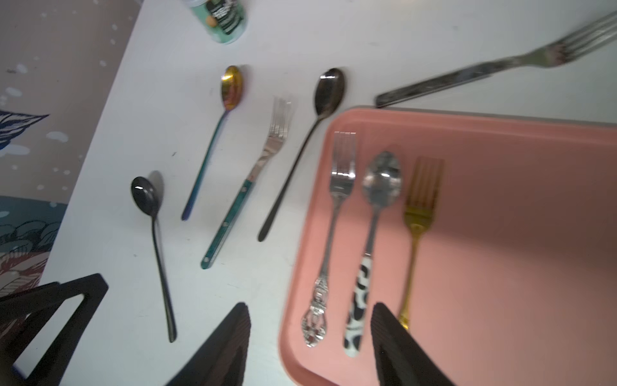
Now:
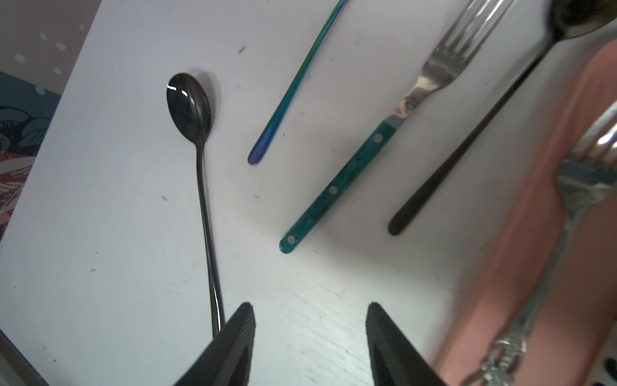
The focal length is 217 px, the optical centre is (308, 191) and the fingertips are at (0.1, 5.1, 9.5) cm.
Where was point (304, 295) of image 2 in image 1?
[219, 293]
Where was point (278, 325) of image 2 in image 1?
[206, 317]
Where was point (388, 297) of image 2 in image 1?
[263, 279]
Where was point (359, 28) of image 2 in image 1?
[233, 131]
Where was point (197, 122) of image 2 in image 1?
[149, 203]
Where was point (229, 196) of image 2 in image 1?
[172, 243]
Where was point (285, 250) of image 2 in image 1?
[203, 267]
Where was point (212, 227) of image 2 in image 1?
[164, 265]
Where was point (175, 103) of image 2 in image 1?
[135, 195]
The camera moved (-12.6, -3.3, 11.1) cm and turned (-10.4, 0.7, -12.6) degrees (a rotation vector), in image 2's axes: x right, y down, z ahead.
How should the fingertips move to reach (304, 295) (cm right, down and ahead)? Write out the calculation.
In image 1: (219, 293)
Lens distortion: small
With the camera's turn undone = (219, 293) rotated by (10.4, -0.7, 12.6) degrees = (206, 229)
Parallax in x = 206 - 304 = -98 px
Pixels from centre = 206 - 308 = -102 px
Depth = (focal length · move right - pixels from centre · move ahead) / parallax = (217 · (-12.6) - (-102) · 11.1) / (-98) = (-2734.2 - (-1132.2)) / (-98) = -1602 / (-98) = 16.3 cm
Right of the camera ≈ -0.3 cm
Down from the camera ≈ 7.3 cm
From the fingertips = (right, down, depth) - fingertips = (-0.3, 7.3, 16.3) - (0.1, 5.1, 9.5) = (-0.4, 2.2, 6.8) cm
Would the fingertips close on that exact spot? no
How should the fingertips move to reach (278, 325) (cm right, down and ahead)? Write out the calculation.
In image 1: (206, 317)
Lens distortion: small
With the camera's turn undone = (206, 317) rotated by (10.4, -0.7, 12.6) degrees = (191, 247)
Parallax in x = 191 - 278 = -87 px
Pixels from centre = 191 - 308 = -117 px
Depth = (focal length · move right - pixels from centre · move ahead) / parallax = (217 · (-12.6) - (-117) · 11.1) / (-87) = (-2734.2 - (-1298.7)) / (-87) = -1435.5 / (-87) = 16.5 cm
Right of the camera ≈ -2.3 cm
Down from the camera ≈ 9.6 cm
From the fingertips = (right, down, depth) - fingertips = (-2.3, 9.6, 16.5) - (0.1, 5.1, 9.5) = (-2.4, 4.5, 7.0) cm
Would the fingertips close on that exact spot? no
